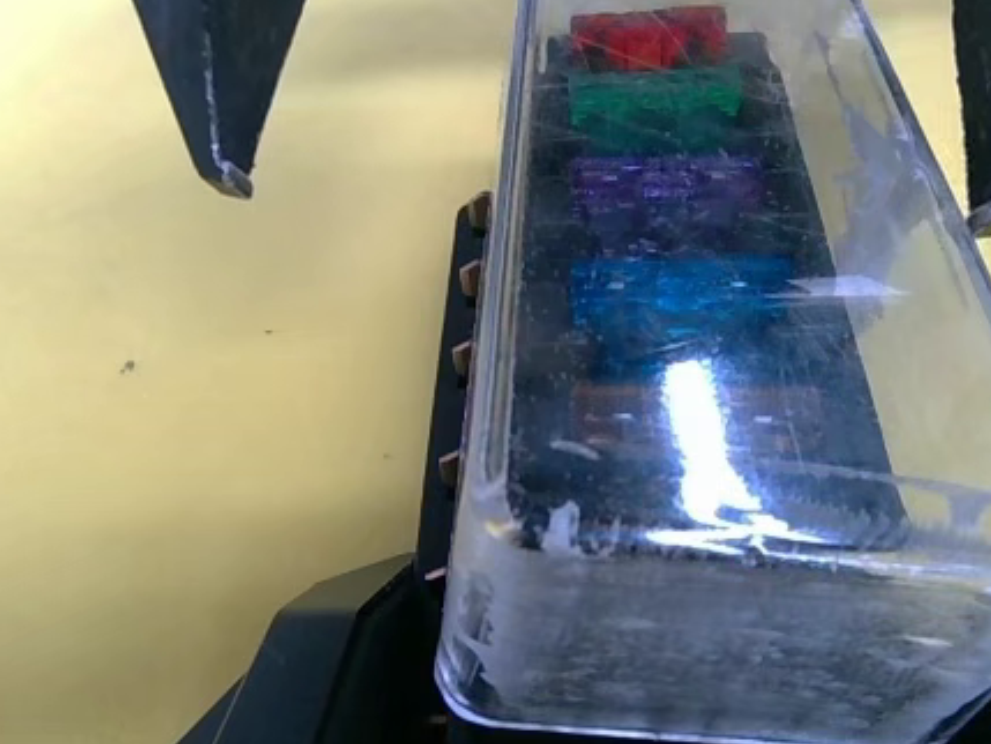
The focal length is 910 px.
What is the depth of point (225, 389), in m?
0.13
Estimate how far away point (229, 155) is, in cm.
9.2
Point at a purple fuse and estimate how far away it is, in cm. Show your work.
Pixel: (689, 197)
Endpoints: (577, 202), (761, 197)
Size in the image = √((761 − 577)² + (202 − 197)²) = 184 px
Physical size ≈ 1.8 cm
Depth = focal length × physical size / size in the image = 910 × 1.8 / 184 = 8.9 cm
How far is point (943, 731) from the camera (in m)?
0.07
